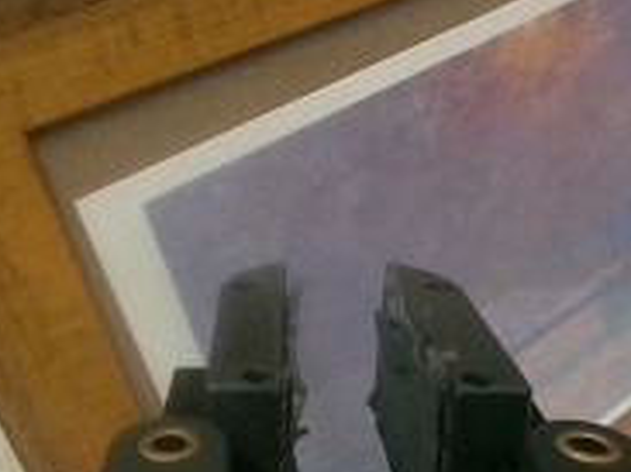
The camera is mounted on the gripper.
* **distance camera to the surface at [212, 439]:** 2.7 in
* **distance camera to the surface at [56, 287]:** 4.9 in
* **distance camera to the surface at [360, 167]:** 6.1 in
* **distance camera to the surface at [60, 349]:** 4.6 in
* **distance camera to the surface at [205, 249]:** 5.1 in
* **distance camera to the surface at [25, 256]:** 4.8 in
